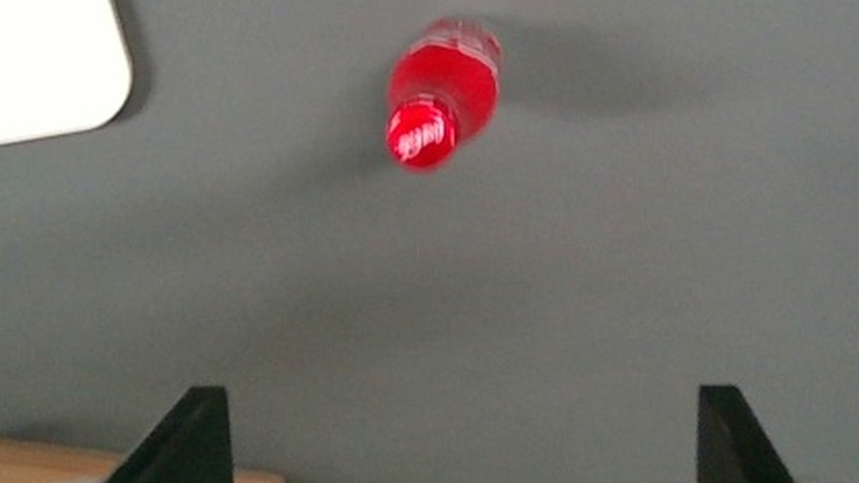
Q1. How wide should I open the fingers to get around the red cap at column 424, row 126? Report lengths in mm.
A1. roughly 27 millimetres

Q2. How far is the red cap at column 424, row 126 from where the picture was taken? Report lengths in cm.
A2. roughly 30.2 centimetres

